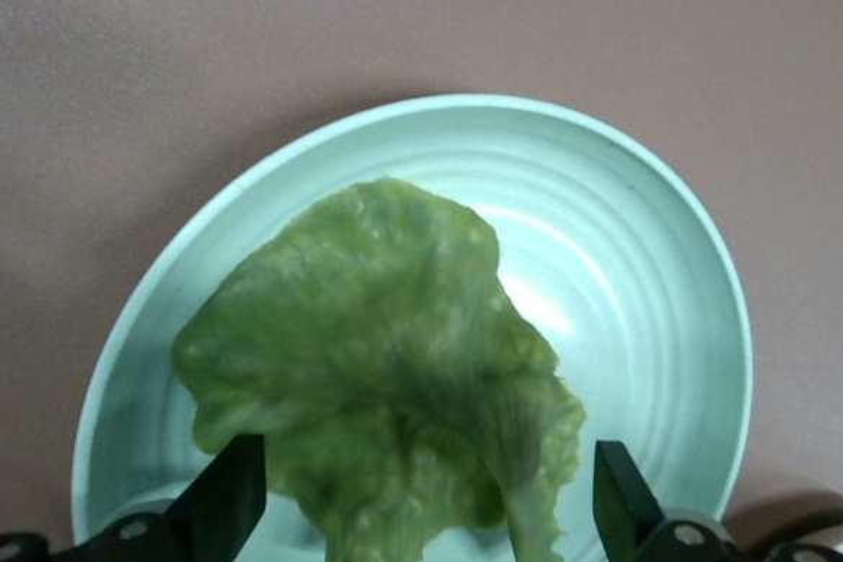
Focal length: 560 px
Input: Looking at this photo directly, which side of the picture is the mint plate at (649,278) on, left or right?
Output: right
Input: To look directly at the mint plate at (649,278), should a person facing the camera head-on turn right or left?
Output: left
